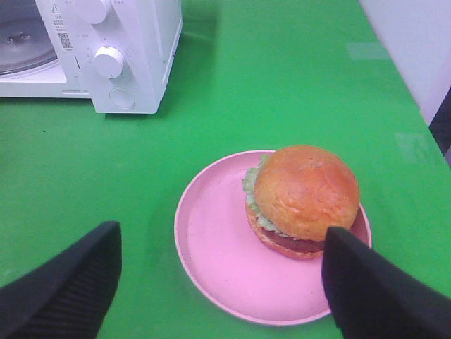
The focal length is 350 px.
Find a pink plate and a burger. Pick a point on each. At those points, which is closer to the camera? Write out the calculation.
Pink plate: pixel (211, 240), depth ~ 38.5 cm
Burger: pixel (304, 200), depth ~ 31.7 cm
Depths: 31.7 < 38.5
Answer: burger
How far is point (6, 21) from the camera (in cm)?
63.9
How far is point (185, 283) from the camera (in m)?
0.355
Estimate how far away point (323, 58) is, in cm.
63.4
